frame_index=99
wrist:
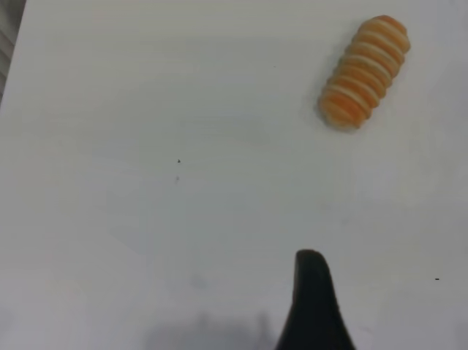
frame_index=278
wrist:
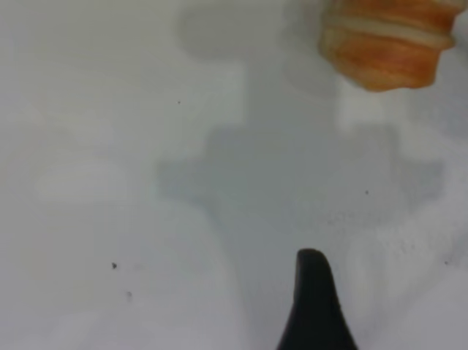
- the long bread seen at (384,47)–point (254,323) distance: 17.8 cm
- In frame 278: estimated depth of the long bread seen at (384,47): 19.7 cm
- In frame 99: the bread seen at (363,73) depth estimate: 48.8 cm
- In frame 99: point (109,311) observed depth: 45.3 cm
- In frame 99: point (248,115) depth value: 51.7 cm
